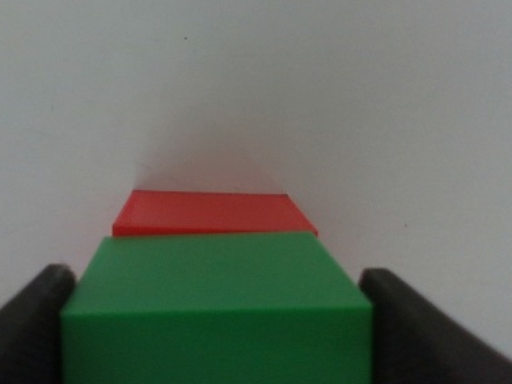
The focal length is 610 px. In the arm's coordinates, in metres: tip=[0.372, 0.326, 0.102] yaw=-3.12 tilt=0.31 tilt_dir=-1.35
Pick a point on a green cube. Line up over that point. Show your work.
Green cube: pixel (213, 312)
Spot straight below the gripper: (216, 311)
Error right in the picture: about 0.000 m
Error up in the picture: about 0.004 m
Picture right, in the arm's axes = (cos(yaw), sin(yaw)) = (cos(-3.12), sin(-3.12)) = (-1.000, -0.022)
Picture up, in the arm's axes = (-sin(yaw), cos(yaw)) = (0.022, -1.000)
Move = error right * picture right + error up * picture up = 0.000 * (-1.000, -0.022) + 0.004 * (0.022, -1.000) = (0.000, -0.004) m
Goal = tip + move = (0.372, 0.326) + (0.000, -0.004) = (0.372, 0.322) m
Length of the move = sqrt(0.000^2 + (-0.004)^2) = 0.004 m
Lined up to begin with (within 0.02 m)? 0.004 < 0.02, so yes
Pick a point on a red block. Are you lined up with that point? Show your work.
Red block: pixel (159, 213)
Spot straight below the gripper: (216, 311)
Error right in the picture: about -0.017 m
Error up in the picture: about 0.009 m
Picture right, in the arm's axes = (cos(yaw), sin(yaw)) = (cos(-3.12), sin(-3.12)) = (-1.000, -0.022)
Picture up, in the arm's axes = (-sin(yaw), cos(yaw)) = (0.022, -1.000)
Move = error right * picture right + error up * picture up = -0.017 * (-1.000, -0.022) + 0.009 * (0.022, -1.000) = (0.017, -0.009) m
Goal = tip + move = (0.372, 0.326) + (0.017, -0.009) = (0.389, 0.317) m
Length of the move = sqrt(0.017^2 + (-0.009)^2) = 0.019 m
Lined up (within 0.02 m)? 0.019 < 0.02, so yes
